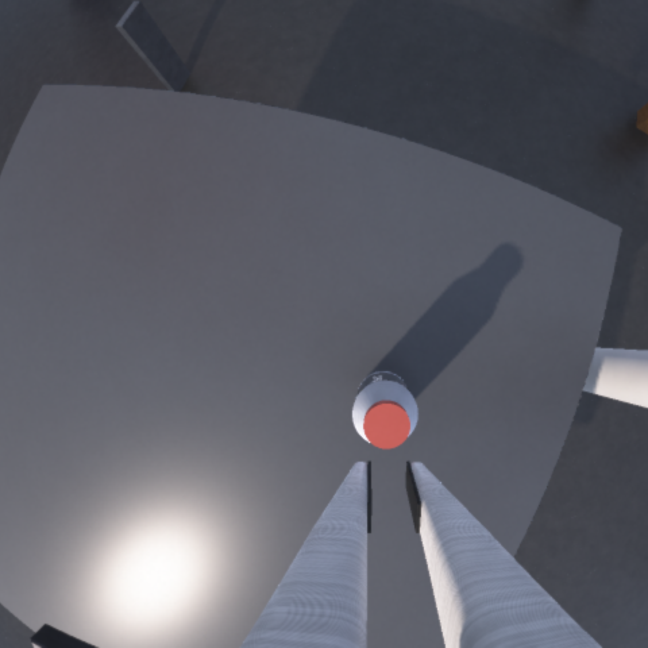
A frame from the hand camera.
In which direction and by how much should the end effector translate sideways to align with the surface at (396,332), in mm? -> right by 17
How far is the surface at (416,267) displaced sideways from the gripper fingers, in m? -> right by 0.036
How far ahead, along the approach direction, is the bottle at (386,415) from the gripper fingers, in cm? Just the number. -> 8.1
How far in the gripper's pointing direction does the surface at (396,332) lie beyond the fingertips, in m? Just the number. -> 0.206
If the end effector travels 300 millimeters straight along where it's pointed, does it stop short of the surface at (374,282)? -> no
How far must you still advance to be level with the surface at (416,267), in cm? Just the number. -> 20.8
